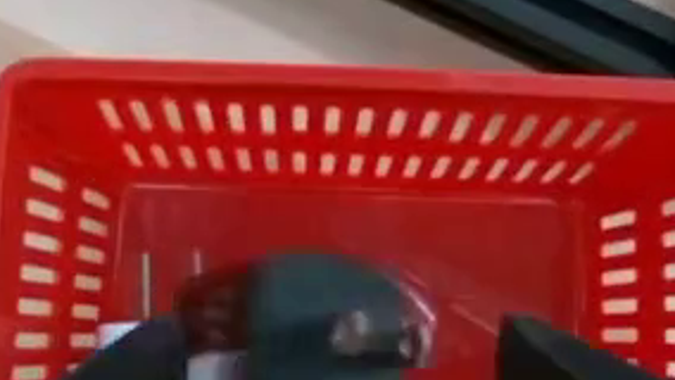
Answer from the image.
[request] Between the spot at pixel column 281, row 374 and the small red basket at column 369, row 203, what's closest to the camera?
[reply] spot at pixel column 281, row 374
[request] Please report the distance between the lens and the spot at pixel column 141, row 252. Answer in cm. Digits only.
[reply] 19.5
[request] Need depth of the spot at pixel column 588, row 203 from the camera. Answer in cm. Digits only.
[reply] 20.4
